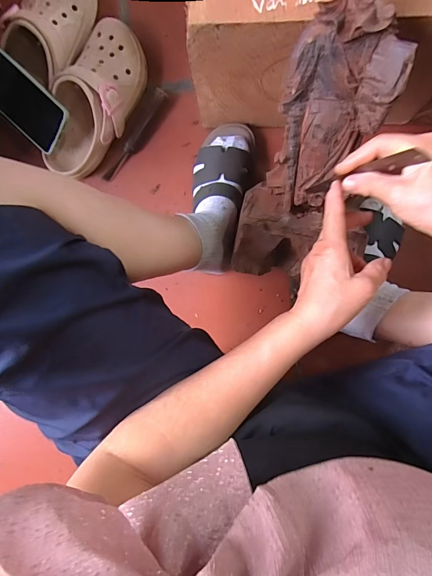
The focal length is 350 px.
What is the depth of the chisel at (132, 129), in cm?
57.7
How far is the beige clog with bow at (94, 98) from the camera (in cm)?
54.5
